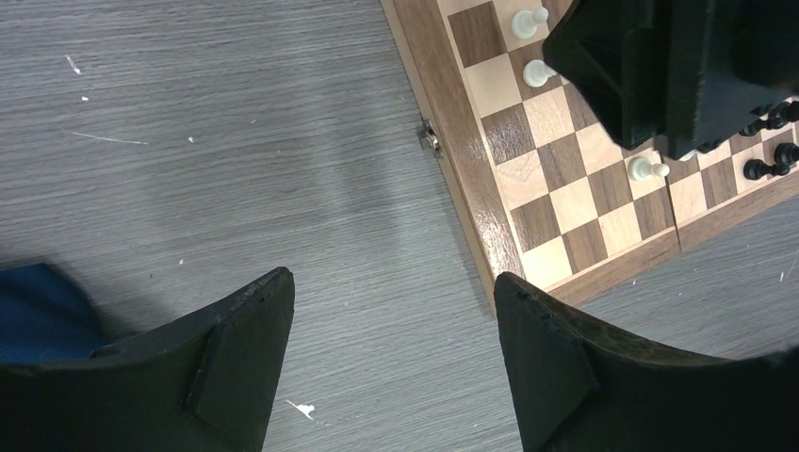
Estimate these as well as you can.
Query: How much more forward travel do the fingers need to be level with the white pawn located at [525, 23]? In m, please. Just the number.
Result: 0.165
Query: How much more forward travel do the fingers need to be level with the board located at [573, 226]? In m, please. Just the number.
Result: 0.095
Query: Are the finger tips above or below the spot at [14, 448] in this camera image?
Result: above
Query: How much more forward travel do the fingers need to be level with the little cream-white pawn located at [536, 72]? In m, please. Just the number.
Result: 0.146
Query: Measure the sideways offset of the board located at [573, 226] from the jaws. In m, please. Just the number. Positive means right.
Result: +0.120
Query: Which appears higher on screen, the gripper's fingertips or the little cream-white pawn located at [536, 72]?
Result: the little cream-white pawn located at [536, 72]
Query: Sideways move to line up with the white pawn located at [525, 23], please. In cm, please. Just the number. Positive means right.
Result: +7.7
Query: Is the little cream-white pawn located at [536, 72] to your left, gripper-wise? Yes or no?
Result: no
